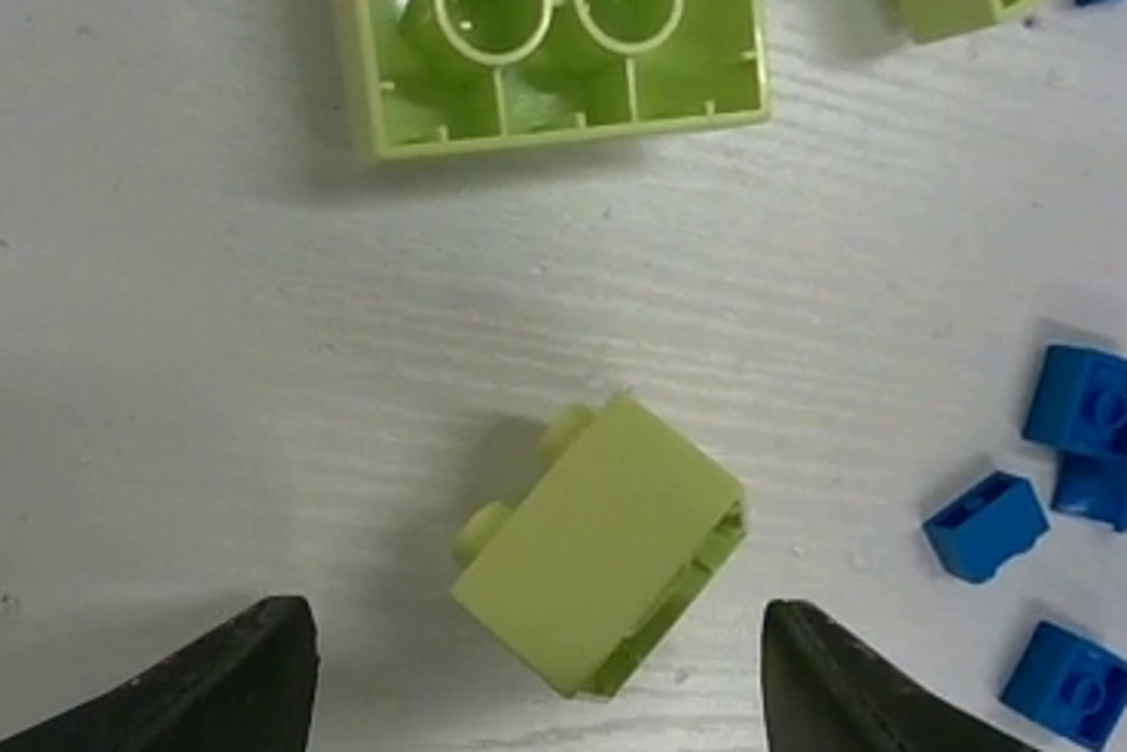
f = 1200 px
If this photo were flipped vertically, which side of the small lime-green brick at pixel (581, 576) would the small blue brick at pixel (1070, 689) appear on, left or right? Answer in JSON.
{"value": "right"}
Suppose the robot picks up the small lime-green brick at pixel (581, 576), then the small blue brick at pixel (1070, 689). Which way does its hand move between the picks, left or right? Answer in JSON.
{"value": "right"}
